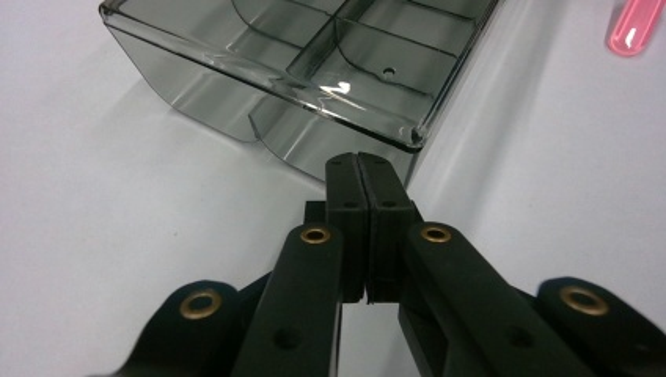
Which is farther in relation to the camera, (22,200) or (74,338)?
(22,200)

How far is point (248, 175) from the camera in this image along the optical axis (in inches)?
5.58

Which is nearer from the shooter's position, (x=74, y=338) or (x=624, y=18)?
(x=74, y=338)

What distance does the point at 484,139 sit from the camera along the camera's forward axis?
14.6 centimetres

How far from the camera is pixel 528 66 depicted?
16.5cm

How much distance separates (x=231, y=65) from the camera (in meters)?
0.105

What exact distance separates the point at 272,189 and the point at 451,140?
0.079m

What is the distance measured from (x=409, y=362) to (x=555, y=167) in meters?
0.098

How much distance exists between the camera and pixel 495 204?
0.431 feet

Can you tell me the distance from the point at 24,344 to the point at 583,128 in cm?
23.0

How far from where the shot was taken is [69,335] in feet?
0.376

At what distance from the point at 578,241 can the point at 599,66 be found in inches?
3.78

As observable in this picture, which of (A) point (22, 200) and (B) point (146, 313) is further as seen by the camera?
(A) point (22, 200)

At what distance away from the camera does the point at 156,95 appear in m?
0.165

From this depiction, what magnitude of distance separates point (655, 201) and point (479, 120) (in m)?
0.072

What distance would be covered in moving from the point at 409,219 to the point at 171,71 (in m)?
0.103

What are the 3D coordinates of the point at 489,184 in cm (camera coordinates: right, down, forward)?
(6.3, -0.1, 13.6)

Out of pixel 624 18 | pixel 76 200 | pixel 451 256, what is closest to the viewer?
pixel 451 256

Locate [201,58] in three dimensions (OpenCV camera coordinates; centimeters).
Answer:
(-4.1, -4.1, 10.8)

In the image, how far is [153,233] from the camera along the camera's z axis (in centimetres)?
13.1

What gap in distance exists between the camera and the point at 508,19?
18.2cm

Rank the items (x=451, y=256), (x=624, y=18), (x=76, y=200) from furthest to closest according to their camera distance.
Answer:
(x=624, y=18) → (x=76, y=200) → (x=451, y=256)

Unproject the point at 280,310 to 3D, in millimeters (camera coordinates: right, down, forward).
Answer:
(-8, 19, 54)
